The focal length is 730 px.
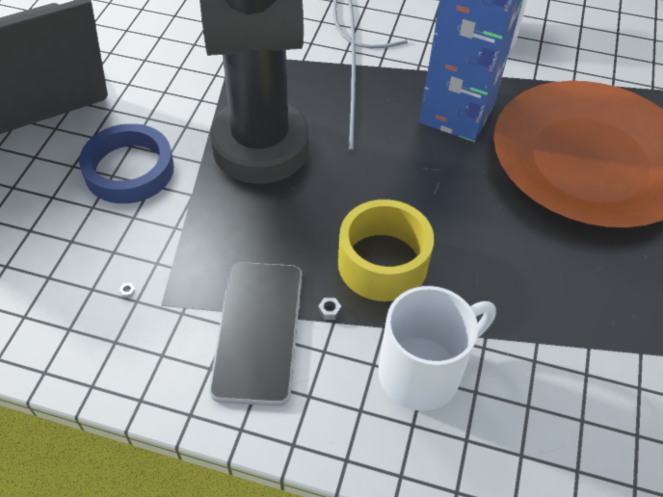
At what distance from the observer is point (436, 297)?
2.125 feet

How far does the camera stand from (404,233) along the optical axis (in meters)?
0.772

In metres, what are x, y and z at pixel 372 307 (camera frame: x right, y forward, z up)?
(0.041, 0.731, -0.059)

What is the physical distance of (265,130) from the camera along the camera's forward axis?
0.789 m

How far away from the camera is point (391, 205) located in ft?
2.455

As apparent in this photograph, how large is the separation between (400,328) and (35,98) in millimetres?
490

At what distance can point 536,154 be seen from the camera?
85.8 centimetres

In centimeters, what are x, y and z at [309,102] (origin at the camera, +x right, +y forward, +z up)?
(-2.7, 90.7, 18.0)

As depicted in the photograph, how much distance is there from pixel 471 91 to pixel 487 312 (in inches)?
11.23

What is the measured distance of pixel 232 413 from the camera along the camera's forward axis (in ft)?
2.166

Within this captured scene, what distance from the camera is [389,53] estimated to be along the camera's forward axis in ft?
3.177

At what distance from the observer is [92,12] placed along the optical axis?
0.733 metres

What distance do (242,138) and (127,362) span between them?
0.895 ft

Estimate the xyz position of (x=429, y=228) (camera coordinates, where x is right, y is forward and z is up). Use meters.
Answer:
(0.097, 0.732, 0.020)

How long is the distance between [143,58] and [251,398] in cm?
51.0

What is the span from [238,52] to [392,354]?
0.324 m

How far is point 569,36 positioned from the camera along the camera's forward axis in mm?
999

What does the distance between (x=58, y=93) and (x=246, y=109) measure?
0.240m
